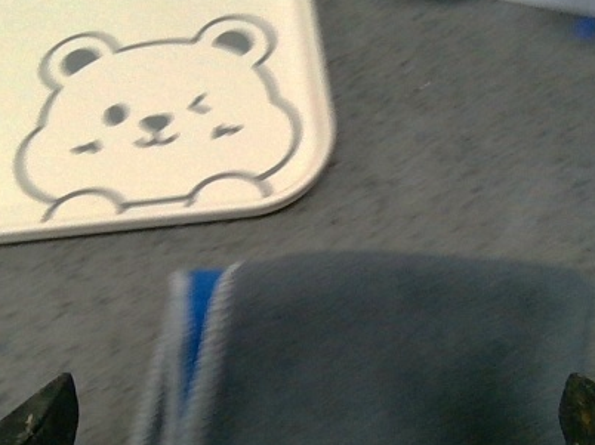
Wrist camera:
Measured from the fingertips, the blue-grey cloth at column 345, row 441 is 3.0 inches away.
